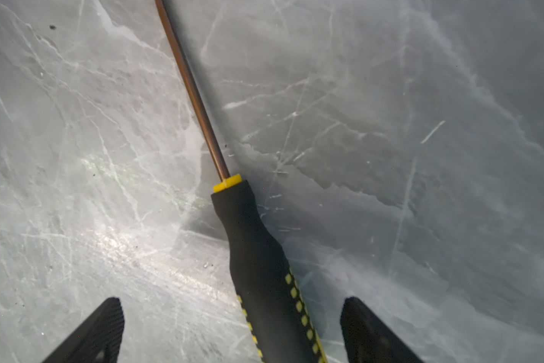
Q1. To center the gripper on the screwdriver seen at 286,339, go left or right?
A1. right

